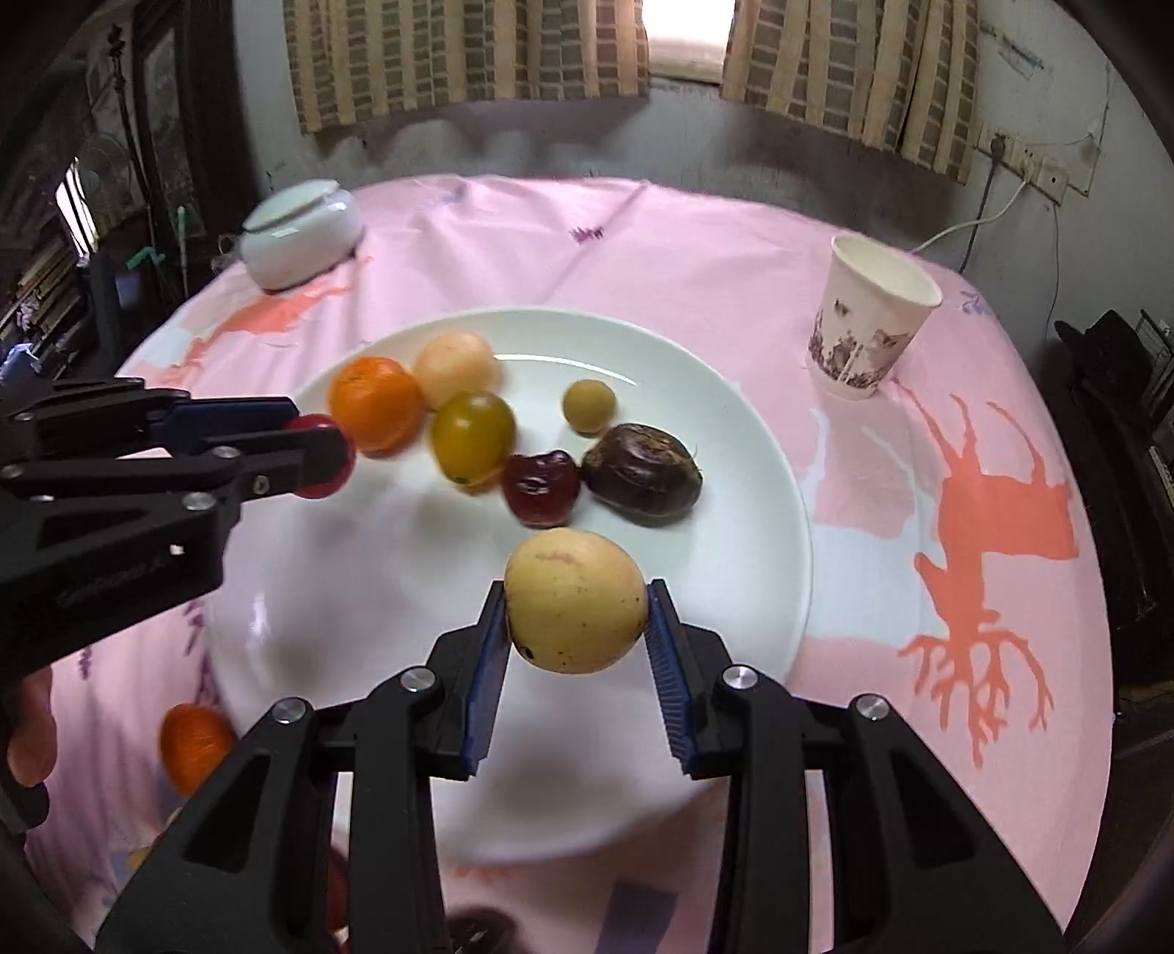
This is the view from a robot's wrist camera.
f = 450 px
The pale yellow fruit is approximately 34mm in width.
